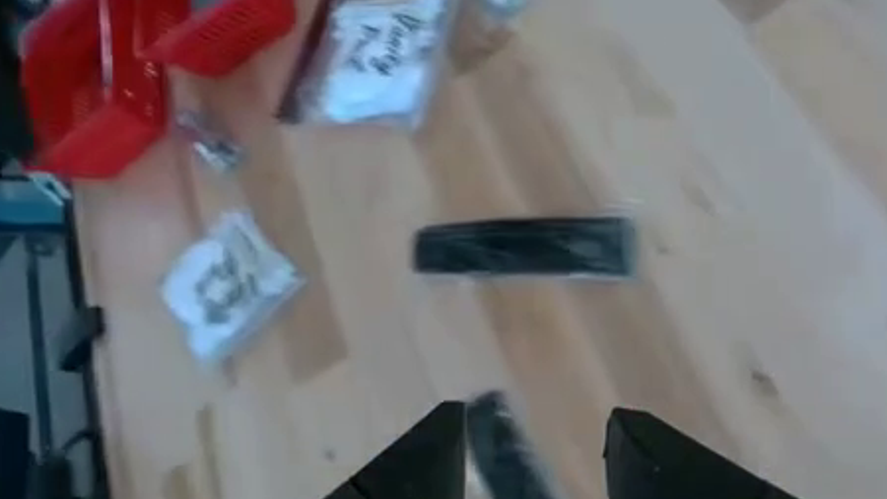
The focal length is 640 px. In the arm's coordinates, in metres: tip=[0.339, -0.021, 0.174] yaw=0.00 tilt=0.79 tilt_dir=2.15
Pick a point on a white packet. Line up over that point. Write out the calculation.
White packet: at (231, 279)
Spot straight below the gripper: (719, 468)
Error right in the image ≈ -0.285 m
Error up in the image ≈ 0.126 m
Image right, in the arm's axes = (cos(yaw), sin(yaw)) = (cos(0.00), sin(0.00)) = (1.000, 0.000)
Image up, in the arm's axes = (-sin(yaw), cos(yaw)) = (0.000, 1.000)
Move = error right × image right + error up × image up = -0.285 × (1.000, 0.000) + 0.126 × (0.000, 1.000) = (-0.285, 0.126) m
Goal = tip + move = (0.339, -0.021) + (-0.285, 0.126) = (0.054, 0.105) m
Distance to move = √((-0.285)² + 0.126²) = 0.312 m
Lined up already (within 0.02 m)? 0.312 ≥ 0.02, so no
